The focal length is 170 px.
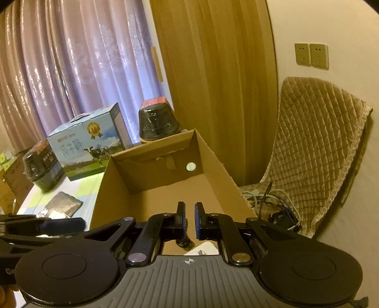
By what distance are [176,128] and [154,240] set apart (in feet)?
1.54

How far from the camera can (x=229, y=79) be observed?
2.171 feet

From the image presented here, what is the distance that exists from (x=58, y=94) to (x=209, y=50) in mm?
1362

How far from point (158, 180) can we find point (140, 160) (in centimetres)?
7.3

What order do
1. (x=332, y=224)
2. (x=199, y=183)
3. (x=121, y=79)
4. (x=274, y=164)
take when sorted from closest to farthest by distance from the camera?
(x=199, y=183) → (x=332, y=224) → (x=274, y=164) → (x=121, y=79)

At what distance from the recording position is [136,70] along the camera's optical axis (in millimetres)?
1231

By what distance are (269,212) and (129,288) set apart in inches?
29.25

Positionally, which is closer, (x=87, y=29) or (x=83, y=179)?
(x=83, y=179)

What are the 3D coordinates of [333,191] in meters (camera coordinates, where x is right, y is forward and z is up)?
(0.463, 0.424, -0.085)

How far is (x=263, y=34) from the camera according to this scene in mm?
568

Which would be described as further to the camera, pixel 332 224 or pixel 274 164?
pixel 274 164

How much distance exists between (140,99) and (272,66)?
41.37 inches

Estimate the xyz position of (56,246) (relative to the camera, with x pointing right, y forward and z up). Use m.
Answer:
(-0.050, 0.049, -0.032)

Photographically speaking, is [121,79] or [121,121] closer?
[121,121]

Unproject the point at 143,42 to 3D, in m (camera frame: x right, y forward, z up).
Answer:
(-0.351, 1.125, 0.952)

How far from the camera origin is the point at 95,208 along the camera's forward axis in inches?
9.41

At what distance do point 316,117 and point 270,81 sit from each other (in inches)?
12.52

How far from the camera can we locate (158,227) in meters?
0.08

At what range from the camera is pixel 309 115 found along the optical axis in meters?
0.50

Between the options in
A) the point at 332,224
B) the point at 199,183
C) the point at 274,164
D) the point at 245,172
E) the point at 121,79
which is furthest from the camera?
the point at 121,79

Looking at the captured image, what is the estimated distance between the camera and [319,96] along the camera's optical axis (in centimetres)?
43.3

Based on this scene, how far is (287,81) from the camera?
570 mm

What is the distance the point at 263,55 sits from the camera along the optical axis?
0.62 m
